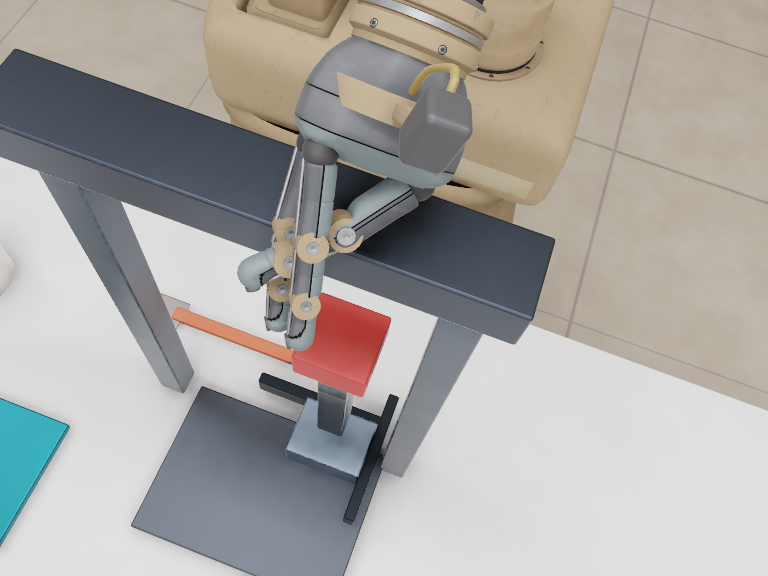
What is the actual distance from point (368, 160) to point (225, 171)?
0.102m

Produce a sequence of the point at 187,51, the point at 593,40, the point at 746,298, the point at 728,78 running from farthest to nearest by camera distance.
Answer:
the point at 728,78 > the point at 187,51 > the point at 746,298 > the point at 593,40

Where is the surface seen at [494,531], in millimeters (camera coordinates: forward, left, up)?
(756, -118, -260)

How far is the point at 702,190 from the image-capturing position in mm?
2068

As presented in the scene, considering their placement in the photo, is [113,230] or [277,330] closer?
[277,330]

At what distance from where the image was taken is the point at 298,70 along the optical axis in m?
0.767

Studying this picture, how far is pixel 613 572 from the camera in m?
0.748

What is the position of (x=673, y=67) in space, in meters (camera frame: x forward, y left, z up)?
(2.282, -0.934, 0.712)

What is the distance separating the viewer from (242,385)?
2.629 feet

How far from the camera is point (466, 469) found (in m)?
0.783

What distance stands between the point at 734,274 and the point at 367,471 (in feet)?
5.183

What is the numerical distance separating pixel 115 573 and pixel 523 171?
595 mm

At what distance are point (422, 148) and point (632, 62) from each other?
2280mm

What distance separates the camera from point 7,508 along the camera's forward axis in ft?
2.335

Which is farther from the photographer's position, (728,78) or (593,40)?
(728,78)

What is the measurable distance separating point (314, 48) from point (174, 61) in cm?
150.9

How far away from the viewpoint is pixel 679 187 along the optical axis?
6.775ft

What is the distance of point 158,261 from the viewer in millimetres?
861

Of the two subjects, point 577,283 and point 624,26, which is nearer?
point 577,283

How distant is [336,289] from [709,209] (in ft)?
5.106

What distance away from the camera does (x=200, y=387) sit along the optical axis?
796 millimetres

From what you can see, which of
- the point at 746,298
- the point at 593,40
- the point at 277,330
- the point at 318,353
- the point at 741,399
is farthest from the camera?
the point at 746,298

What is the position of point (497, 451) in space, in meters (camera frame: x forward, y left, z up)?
(0.795, -0.128, -0.184)
